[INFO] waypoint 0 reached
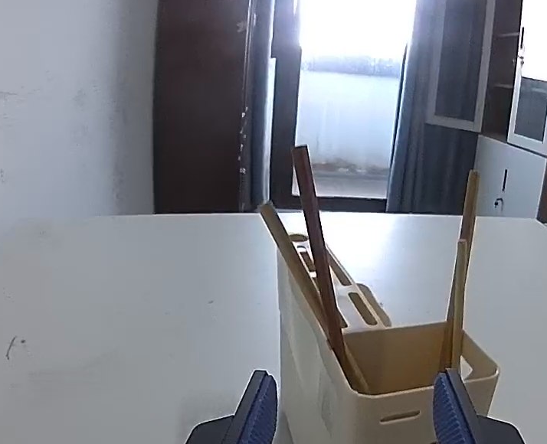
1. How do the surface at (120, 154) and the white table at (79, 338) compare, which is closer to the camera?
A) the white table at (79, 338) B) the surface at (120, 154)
A)
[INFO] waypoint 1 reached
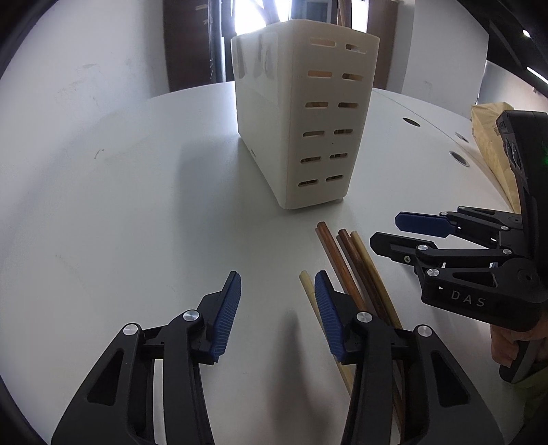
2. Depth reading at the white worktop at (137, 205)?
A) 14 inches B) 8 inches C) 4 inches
B)
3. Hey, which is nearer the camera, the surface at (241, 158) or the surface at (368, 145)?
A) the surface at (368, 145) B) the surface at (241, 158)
B)
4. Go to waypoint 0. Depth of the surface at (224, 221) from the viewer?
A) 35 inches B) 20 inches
A)
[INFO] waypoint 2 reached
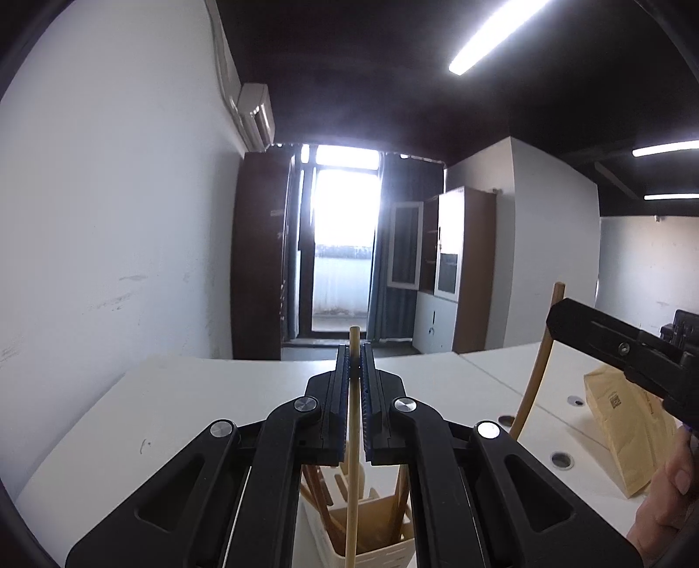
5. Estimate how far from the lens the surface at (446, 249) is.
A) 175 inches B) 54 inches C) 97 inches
C)
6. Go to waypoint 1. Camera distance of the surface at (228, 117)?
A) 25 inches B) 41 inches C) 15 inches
C)
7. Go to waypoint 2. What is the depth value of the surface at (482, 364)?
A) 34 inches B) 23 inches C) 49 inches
A)
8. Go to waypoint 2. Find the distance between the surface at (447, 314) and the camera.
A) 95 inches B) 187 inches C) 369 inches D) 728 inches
A)
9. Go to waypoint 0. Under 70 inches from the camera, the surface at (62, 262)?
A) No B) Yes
B)
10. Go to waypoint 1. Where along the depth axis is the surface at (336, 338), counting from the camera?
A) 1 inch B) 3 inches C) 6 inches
B)
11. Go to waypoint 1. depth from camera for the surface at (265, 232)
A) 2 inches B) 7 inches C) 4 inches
B)
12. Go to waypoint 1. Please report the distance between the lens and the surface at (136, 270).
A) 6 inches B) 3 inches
A)
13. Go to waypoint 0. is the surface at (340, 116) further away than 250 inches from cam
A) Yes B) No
B)
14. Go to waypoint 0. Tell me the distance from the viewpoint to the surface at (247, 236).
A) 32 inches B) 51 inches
A)
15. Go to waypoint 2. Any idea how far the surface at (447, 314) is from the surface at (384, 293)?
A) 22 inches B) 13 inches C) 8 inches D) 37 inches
D)
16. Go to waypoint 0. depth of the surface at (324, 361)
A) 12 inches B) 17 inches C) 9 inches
C)
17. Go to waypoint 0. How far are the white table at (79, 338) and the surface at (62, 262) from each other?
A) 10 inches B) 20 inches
A)
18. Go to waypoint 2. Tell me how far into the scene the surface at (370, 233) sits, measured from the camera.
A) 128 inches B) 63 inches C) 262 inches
A)
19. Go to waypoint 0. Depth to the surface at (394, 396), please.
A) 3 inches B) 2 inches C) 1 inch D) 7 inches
D)
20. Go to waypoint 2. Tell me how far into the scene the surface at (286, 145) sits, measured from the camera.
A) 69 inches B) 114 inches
B)
